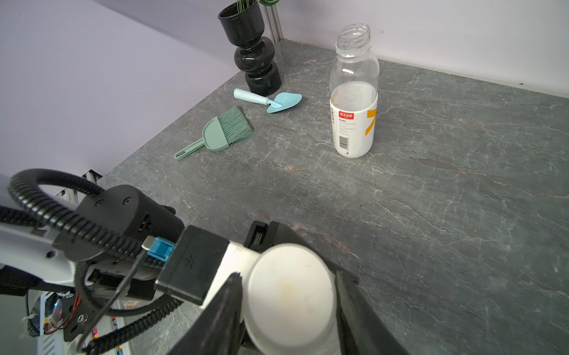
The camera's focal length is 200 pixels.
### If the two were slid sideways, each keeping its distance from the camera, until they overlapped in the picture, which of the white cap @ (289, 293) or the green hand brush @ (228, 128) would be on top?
The white cap

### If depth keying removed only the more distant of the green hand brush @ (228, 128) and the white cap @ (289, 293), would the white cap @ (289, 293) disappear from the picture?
No

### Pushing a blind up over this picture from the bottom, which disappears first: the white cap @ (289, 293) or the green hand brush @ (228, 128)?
The white cap

